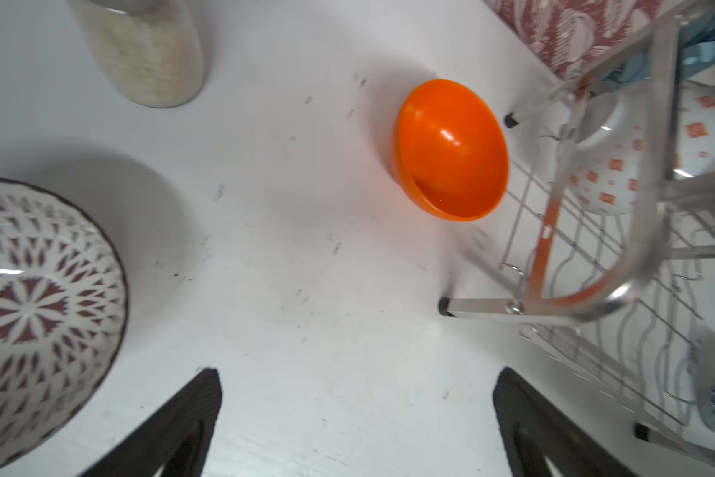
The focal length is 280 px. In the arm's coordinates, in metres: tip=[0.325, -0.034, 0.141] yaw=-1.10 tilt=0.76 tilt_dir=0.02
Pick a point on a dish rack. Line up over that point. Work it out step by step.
Dish rack: pixel (607, 298)
Going straight down, the gripper lands at: (286, 328)
Offset right in the picture: about 0.139 m
Offset up in the picture: about 0.022 m
Picture right, in the arm's axes = (cos(yaw), sin(yaw)) = (cos(-1.10), sin(-1.10)) = (0.454, -0.891)
Picture up, in the arm's axes = (-sin(yaw), cos(yaw)) = (0.891, 0.454)
Move = offset right * picture right + offset up * picture up = 0.139 * (0.454, -0.891) + 0.022 * (0.891, 0.454) = (0.083, -0.114) m
Goal = tip + move = (0.325, -0.034) + (0.083, -0.114) = (0.408, -0.148) m
Length of the move = sqrt(0.083^2 + (-0.114)^2) = 0.141 m
Already lined up (within 0.02 m)? 0.141 >= 0.02, so no
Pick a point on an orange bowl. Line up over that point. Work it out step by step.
Orange bowl: pixel (450, 149)
Going straight down, the gripper lands at: (286, 328)
Offset right in the picture: about 0.143 m
Offset up in the picture: about 0.146 m
Picture right, in the arm's axes = (cos(yaw), sin(yaw)) = (cos(-1.10), sin(-1.10)) = (0.454, -0.891)
Picture up, in the arm's axes = (-sin(yaw), cos(yaw)) = (0.891, 0.454)
Move = offset right * picture right + offset up * picture up = 0.143 * (0.454, -0.891) + 0.146 * (0.891, 0.454) = (0.195, -0.061) m
Goal = tip + move = (0.325, -0.034) + (0.195, -0.061) = (0.520, -0.095) m
Length of the move = sqrt(0.195^2 + (-0.061)^2) = 0.204 m
Already lined up (within 0.02 m)? 0.204 >= 0.02, so no
